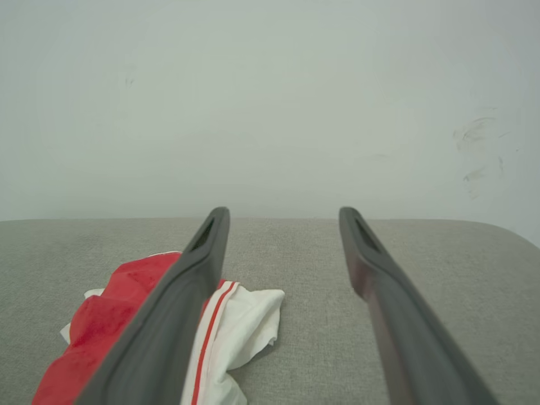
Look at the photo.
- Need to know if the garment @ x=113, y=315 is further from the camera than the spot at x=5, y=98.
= no
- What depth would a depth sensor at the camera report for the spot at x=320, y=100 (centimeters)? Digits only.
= 57.0
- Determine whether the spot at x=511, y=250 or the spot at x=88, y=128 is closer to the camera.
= spot at x=511, y=250
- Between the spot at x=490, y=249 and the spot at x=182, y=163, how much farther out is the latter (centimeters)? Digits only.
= 30.0
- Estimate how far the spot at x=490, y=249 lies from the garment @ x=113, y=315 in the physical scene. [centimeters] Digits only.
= 45.8
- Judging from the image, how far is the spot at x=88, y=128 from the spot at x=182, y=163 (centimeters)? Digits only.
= 24.6
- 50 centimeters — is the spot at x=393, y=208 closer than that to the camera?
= no
